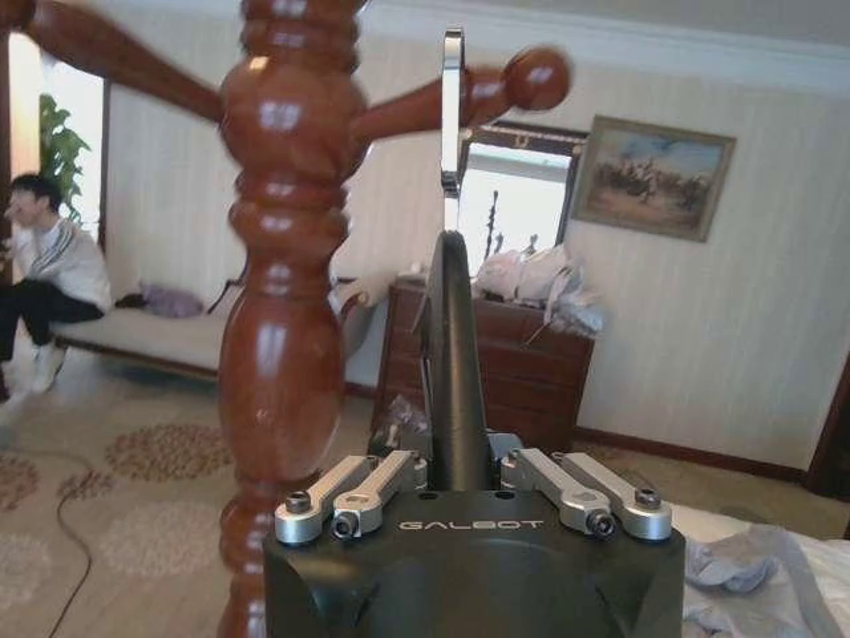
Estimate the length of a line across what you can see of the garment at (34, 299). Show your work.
Real size ~ 34.0 cm
Opposite edges: (25, 279), (51, 335)
Size in pixels = sqrt((51 - 25)**2 + (335 - 279)**2) = 62 px
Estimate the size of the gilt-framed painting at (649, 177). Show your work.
Real size ~ 81.8 cm
Opposite edges: (583, 165), (721, 190)
Size in pixels = sqrt((721 - 583)**2 + (190 - 165)**2) = 140 px
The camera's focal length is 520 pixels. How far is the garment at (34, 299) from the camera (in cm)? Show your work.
Depth = focal length * real size / size in pixels = 520 * 34.0 / 62 = 285.2 cm
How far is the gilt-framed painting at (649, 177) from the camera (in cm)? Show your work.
Depth = focal length * real size / size in pixels = 520 * 81.8 / 140 = 303.8 cm
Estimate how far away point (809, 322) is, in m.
3.123
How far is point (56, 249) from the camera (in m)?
2.788
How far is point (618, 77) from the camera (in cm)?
301.9
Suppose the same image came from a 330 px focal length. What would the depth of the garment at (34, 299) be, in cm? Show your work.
Depth = focal length * real size / size in pixels = 330 * 34.0 / 62 = 181.0 cm
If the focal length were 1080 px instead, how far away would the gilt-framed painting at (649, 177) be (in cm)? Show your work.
Depth = focal length * real size / size in pixels = 1080 * 81.8 / 140 = 631.0 cm
